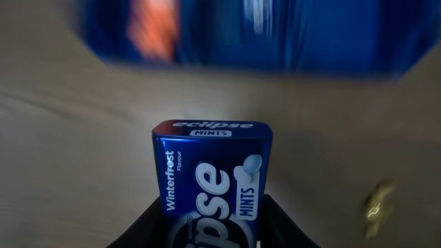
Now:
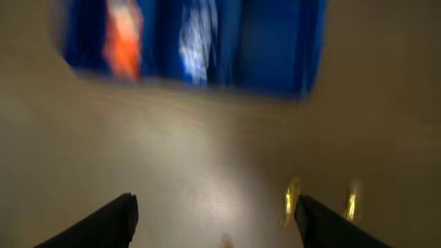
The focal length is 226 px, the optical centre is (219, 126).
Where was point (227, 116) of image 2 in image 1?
[293, 106]
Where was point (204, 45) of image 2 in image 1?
[267, 6]
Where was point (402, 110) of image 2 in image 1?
out of view
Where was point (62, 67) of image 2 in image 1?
[76, 55]
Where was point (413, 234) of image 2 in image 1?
out of view
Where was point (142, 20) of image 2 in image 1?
out of view
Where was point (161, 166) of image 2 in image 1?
hidden
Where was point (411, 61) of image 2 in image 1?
out of view
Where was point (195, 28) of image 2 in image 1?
out of view
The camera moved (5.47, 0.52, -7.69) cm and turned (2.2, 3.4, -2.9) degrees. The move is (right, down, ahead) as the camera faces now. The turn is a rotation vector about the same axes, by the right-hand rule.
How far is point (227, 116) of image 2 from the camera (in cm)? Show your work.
Match in image 1: (293, 106)
Lens distortion: small
Without the rotation = (293, 106) rotated by (-2.2, -3.4, 2.9) degrees = (279, 118)
Parallax in x = 279 − 227 = 52 px
Pixels from centre = 279 − 219 = 60 px
Depth = (focal length × move right − pixels from centre × move ahead) / parallax = (226 × 5.47 − 60 × (-7.69)) / 52 = (1236.22 − (-461.4)) / 52 = 1697.62 / 52 = 32.6 cm
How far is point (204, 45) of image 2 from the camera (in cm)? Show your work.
Match in image 1: (267, 6)
Lens distortion: small
Without the rotation = (267, 6) rotated by (-2.2, -3.4, 2.9) degrees = (258, 20)
Parallax in x = 258 − 204 = 54 px
Pixels from centre = 258 − 219 = 39 px
Depth = (focal length × move right − pixels from centre × move ahead) / parallax = (226 × 5.47 − 39 × (-7.69)) / 54 = (1236.22 − (-299.91)) / 54 = 1536.13 / 54 = 28.4 cm
